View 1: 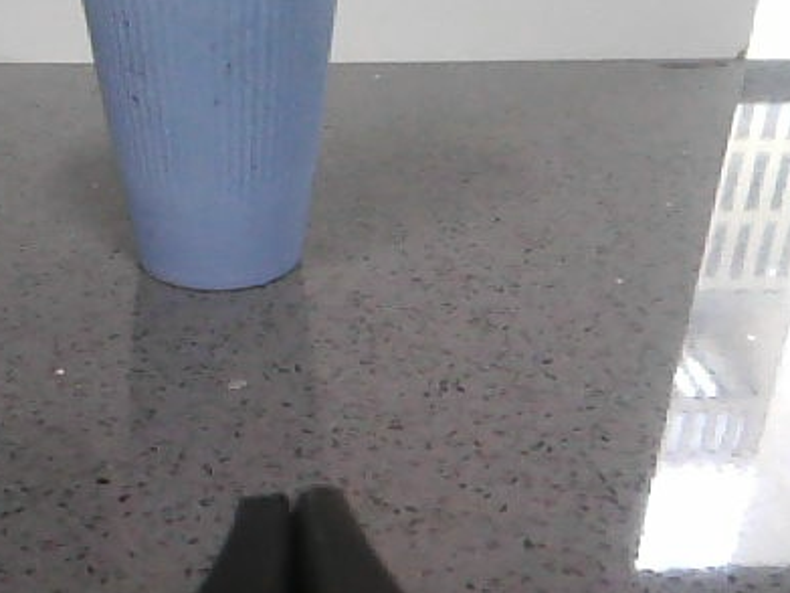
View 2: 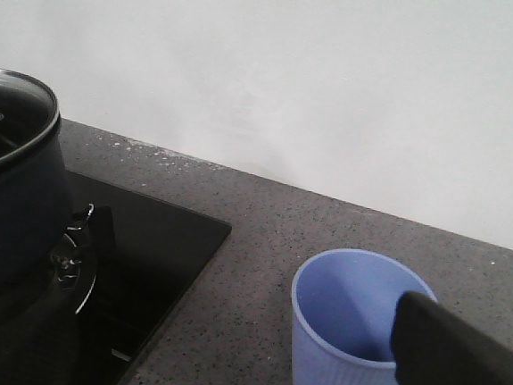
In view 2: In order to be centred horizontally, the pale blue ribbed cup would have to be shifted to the left.
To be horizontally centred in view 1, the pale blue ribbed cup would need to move right.
